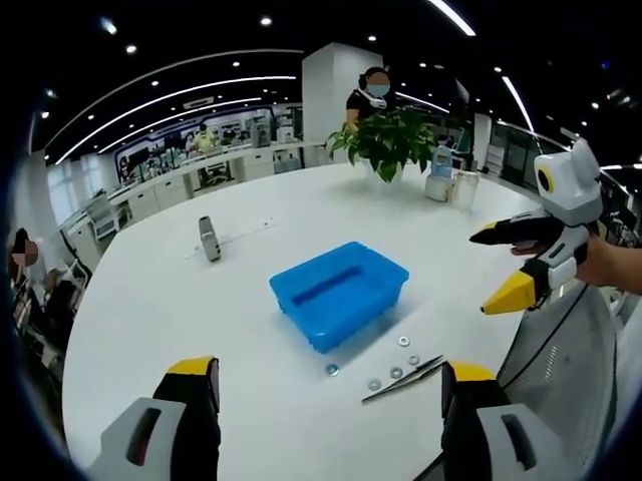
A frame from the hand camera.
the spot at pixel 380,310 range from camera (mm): 291
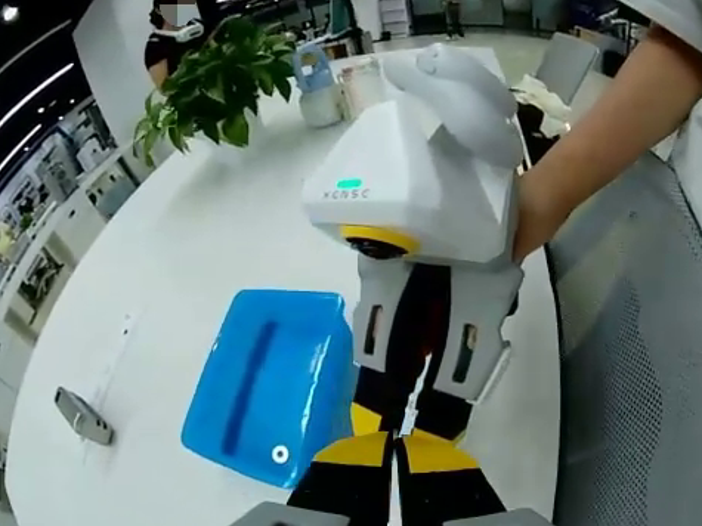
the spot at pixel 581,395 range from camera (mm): 197
